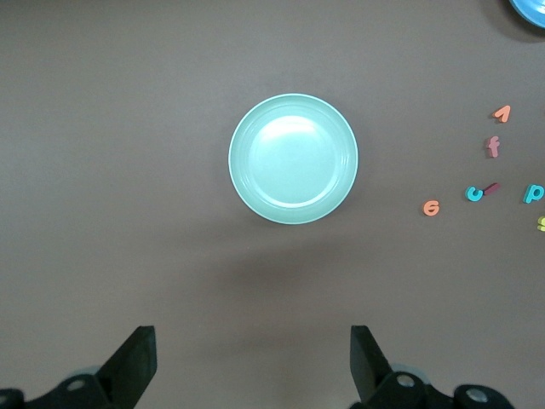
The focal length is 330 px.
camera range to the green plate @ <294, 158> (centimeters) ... 51.9
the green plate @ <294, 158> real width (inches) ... 7.7
